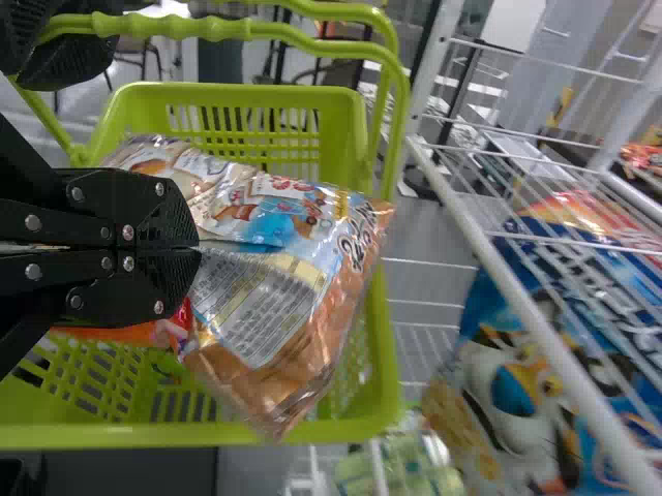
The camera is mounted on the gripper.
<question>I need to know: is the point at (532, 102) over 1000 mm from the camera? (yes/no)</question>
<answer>Yes.</answer>
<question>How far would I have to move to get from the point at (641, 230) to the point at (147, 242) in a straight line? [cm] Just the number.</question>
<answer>43.8</answer>
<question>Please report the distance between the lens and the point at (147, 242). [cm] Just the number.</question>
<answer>14.6</answer>
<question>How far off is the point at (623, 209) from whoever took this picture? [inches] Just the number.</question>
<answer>16.4</answer>
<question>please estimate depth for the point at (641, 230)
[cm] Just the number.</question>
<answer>39.0</answer>
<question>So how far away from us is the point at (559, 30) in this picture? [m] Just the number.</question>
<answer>2.034</answer>
